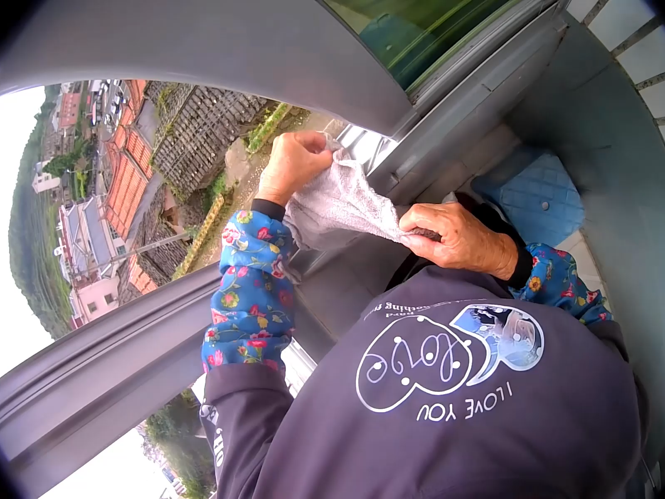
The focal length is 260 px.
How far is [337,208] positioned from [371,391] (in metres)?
0.242

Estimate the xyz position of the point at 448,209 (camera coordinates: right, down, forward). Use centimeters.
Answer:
(12.1, -4.2, 24.8)

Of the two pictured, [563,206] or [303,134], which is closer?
[303,134]

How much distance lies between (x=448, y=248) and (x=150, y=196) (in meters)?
8.367

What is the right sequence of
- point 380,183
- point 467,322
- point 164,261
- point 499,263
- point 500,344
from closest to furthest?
point 500,344 → point 467,322 → point 499,263 → point 380,183 → point 164,261

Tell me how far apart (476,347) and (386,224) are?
190 millimetres

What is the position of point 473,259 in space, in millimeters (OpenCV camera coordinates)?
(153, 10, 249)

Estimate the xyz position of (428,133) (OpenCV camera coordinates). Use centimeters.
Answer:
(13.5, -16.6, 32.0)

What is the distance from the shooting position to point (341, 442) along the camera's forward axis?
140 mm

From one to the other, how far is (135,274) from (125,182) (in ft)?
9.615

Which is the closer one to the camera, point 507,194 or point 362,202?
point 362,202

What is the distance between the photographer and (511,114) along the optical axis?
734 mm

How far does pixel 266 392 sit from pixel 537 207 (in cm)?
79.3

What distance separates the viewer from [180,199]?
6.822m

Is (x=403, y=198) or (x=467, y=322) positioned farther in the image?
(x=403, y=198)

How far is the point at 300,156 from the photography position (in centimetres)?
33.3

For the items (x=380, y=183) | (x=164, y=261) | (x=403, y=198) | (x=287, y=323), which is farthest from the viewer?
(x=164, y=261)

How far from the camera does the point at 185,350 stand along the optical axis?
289 millimetres

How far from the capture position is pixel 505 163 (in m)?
0.907

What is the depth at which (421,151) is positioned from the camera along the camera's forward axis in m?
0.341

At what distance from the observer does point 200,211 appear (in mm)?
7529

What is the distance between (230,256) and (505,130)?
1.099 m

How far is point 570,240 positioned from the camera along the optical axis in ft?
2.438
